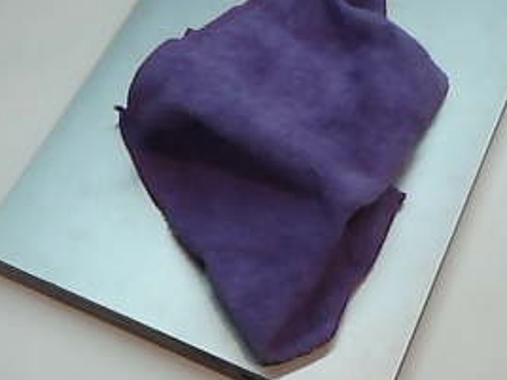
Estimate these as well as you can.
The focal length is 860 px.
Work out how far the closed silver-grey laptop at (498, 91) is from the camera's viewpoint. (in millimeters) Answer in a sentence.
Looking through the camera, the closed silver-grey laptop at (498, 91) is about 498 mm away.

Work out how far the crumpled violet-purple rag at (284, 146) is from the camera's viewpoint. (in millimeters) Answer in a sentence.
Looking through the camera, the crumpled violet-purple rag at (284, 146) is about 407 mm away.

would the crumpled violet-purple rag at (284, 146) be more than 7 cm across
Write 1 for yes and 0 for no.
1

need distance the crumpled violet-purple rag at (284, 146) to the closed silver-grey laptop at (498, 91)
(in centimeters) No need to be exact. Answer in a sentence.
The distance of the crumpled violet-purple rag at (284, 146) from the closed silver-grey laptop at (498, 91) is about 16 cm.

